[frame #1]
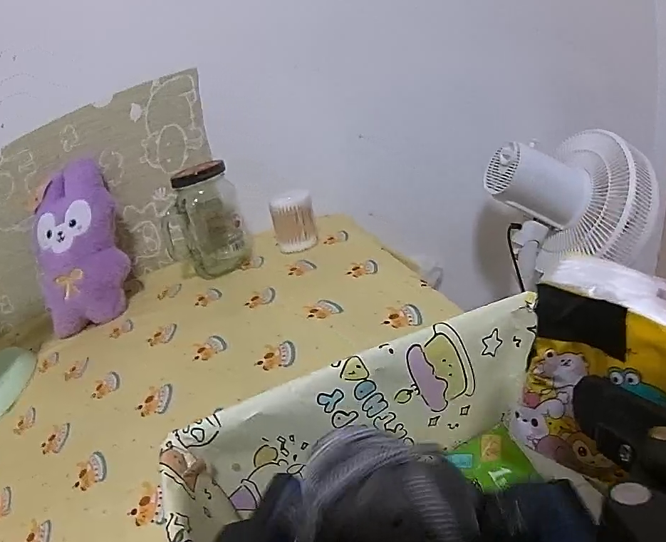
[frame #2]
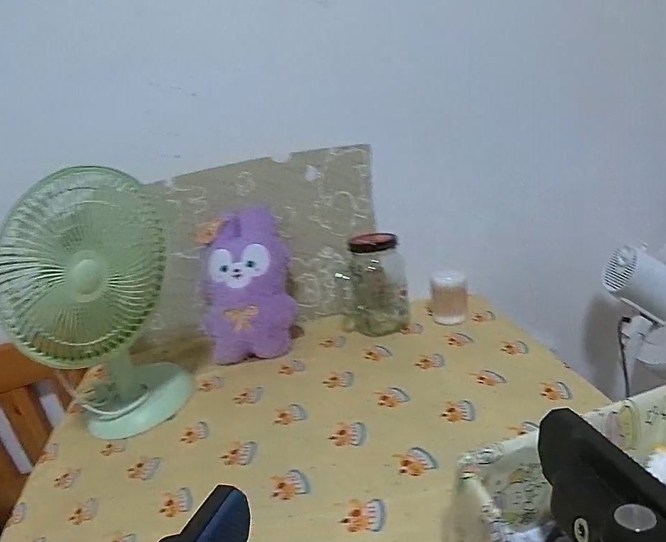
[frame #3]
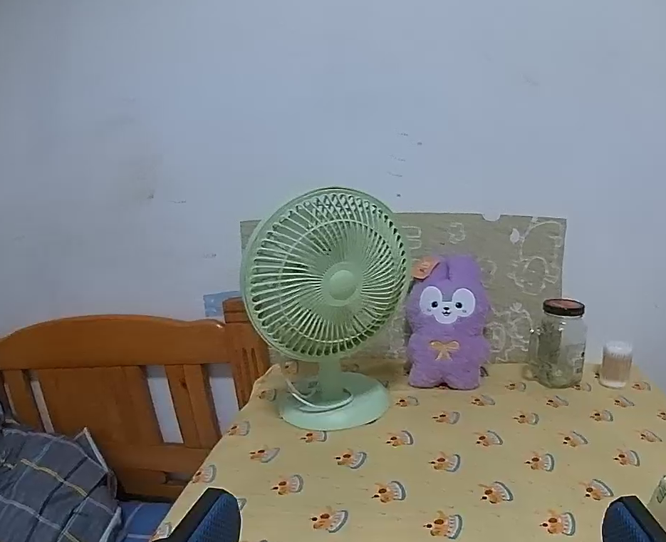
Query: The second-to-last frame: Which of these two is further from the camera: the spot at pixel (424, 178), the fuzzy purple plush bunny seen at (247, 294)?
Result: the spot at pixel (424, 178)
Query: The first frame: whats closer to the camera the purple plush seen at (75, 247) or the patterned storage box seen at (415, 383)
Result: the patterned storage box
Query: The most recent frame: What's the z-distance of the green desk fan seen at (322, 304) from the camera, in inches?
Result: 20.1 inches
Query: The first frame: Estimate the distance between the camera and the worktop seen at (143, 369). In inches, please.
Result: 15.8 inches
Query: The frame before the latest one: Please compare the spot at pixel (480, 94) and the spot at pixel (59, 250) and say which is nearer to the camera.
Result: the spot at pixel (59, 250)
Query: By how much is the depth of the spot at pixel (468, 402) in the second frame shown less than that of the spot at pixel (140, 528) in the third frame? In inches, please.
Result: 14.2 inches
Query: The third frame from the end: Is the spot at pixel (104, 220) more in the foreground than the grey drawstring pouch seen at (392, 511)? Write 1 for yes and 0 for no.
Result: 0
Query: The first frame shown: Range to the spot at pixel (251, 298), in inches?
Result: 19.0 inches
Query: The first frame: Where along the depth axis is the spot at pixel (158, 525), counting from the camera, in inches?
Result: 9.2 inches
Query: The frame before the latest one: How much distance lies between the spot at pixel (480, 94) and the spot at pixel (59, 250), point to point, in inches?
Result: 25.7 inches
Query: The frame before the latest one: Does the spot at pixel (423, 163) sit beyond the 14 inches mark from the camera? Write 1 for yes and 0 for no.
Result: 1
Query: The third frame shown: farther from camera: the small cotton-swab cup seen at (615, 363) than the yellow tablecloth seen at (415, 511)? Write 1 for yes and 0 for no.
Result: 1
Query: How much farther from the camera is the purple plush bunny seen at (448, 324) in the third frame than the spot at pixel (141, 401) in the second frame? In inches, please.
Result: 6.1 inches
